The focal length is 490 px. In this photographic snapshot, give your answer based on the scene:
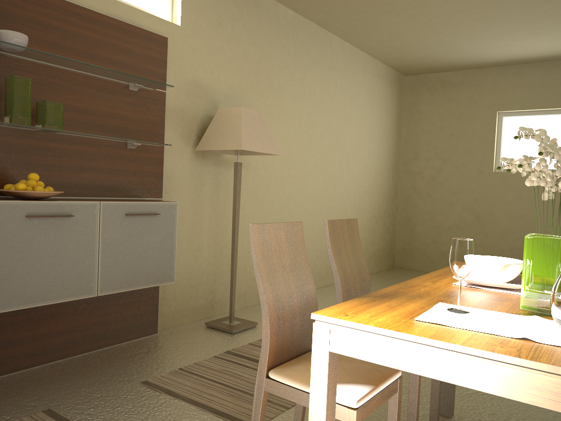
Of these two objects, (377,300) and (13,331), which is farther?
(13,331)

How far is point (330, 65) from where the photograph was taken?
5685 millimetres

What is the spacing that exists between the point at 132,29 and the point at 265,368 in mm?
2612

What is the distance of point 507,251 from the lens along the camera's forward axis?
6712 mm

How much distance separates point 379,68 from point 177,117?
153 inches

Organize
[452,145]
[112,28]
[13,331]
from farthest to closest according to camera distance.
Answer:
[452,145]
[112,28]
[13,331]

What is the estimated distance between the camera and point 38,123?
109 inches

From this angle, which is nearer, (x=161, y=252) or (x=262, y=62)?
(x=161, y=252)

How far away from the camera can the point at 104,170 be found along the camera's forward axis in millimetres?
3279

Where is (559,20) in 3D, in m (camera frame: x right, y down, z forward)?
(2.83, -1.93, 4.93)

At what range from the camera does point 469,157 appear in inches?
275

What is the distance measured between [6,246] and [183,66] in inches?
79.4

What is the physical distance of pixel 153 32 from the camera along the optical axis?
353 centimetres

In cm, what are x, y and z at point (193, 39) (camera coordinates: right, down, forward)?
(-70, -138, 391)

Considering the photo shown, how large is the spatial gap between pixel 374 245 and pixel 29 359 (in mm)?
4984

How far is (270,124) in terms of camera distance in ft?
15.8

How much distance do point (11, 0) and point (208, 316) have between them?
274 cm

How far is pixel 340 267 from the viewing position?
2.35m

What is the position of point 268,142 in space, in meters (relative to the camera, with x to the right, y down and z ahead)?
(-0.10, -0.55, 3.94)

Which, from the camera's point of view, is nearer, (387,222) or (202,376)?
(202,376)

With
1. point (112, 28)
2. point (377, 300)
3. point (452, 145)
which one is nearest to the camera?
point (377, 300)

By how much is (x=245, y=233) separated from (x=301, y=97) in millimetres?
1657

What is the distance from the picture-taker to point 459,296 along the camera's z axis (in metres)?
1.54
